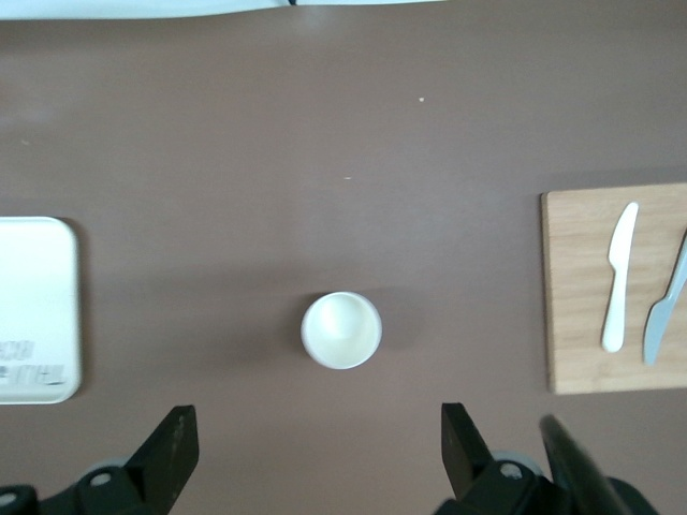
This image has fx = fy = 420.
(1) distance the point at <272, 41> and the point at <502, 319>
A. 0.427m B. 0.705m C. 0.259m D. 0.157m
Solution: A
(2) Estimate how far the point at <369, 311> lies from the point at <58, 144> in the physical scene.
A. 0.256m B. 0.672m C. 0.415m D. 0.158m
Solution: C
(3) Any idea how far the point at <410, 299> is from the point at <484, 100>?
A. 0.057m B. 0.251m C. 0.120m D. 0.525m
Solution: B
